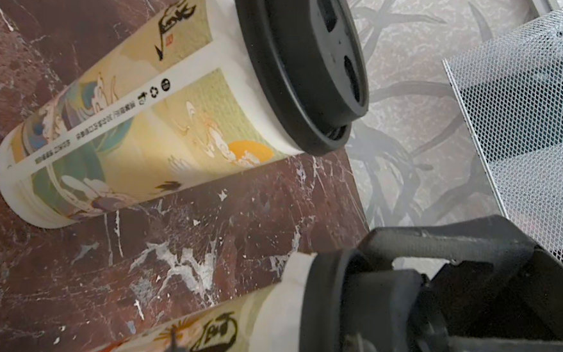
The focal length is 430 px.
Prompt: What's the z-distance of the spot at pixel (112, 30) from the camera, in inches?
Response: 12.9 inches from the camera.

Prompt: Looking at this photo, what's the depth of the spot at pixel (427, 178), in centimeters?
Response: 78.1 centimeters from the camera.

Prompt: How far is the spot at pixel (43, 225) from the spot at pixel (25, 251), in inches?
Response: Approximately 0.6 inches.

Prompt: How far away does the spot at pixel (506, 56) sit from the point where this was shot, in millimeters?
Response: 620 millimeters or so.

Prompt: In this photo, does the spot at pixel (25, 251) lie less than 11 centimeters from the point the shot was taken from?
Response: no

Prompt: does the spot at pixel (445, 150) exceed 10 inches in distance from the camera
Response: yes

